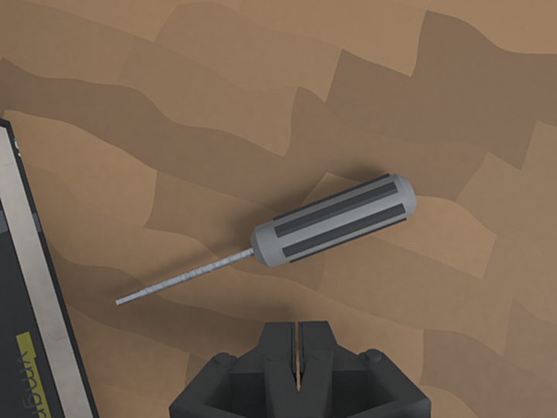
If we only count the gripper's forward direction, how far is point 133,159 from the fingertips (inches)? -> About 1.6 inches
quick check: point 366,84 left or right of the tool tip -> Right
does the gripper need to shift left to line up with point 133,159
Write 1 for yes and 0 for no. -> 1
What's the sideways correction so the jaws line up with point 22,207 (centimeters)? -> 10.6 centimeters to the left
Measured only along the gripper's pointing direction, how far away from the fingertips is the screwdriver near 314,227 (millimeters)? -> About 9 millimeters
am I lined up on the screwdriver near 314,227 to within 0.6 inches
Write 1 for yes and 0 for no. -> 0
